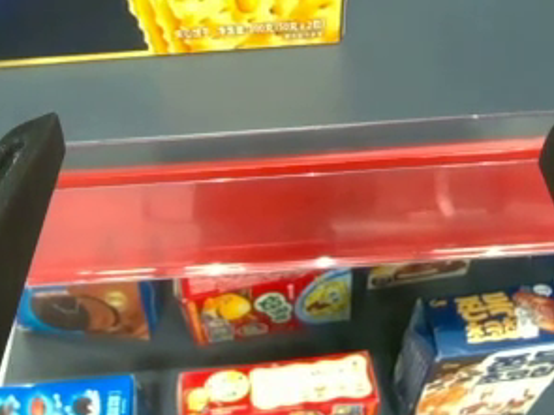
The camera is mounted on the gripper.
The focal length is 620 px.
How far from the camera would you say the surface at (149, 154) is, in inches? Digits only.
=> 7.9
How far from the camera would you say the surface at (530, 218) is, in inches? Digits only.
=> 8.3
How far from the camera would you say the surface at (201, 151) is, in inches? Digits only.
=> 8.0
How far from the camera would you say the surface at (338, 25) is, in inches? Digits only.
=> 8.7
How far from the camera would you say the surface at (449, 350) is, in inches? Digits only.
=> 16.7
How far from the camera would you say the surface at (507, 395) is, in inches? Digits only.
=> 19.3
